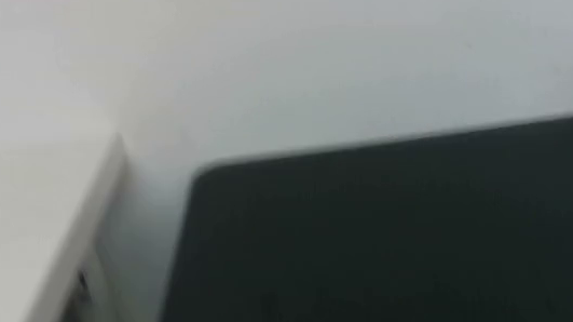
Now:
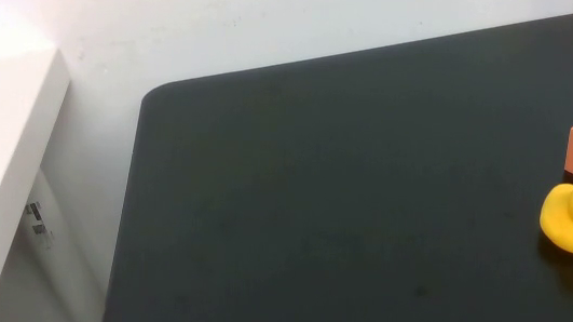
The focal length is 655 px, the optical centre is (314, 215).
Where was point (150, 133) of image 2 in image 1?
[198, 211]
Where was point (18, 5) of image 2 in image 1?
[83, 90]
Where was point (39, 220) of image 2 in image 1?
[85, 290]
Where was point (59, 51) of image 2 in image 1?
[118, 132]
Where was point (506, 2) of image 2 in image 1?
[545, 95]
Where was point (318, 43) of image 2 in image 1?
[361, 129]
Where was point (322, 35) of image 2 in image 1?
[364, 121]
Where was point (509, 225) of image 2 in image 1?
[550, 314]
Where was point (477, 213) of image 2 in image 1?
[517, 301]
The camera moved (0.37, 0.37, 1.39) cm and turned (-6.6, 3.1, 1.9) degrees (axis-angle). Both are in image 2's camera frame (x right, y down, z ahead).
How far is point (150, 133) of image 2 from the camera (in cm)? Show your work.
In image 1: (198, 211)
Lens distortion: small
Without the rotation = (198, 211) rotated by (6.6, -3.1, -1.9) degrees = (159, 139)
Shift in x = 159 - 150 = 9 px, too small to triangulate
Depth by eye ≈ 61.9 cm
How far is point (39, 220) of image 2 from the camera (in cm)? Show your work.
In image 1: (85, 290)
Lens distortion: small
Without the rotation = (85, 290) rotated by (6.6, -3.1, -1.9) degrees = (48, 223)
Shift in x = 48 - 39 = 9 px, too small to triangulate
Depth by eye ≈ 74.4 cm
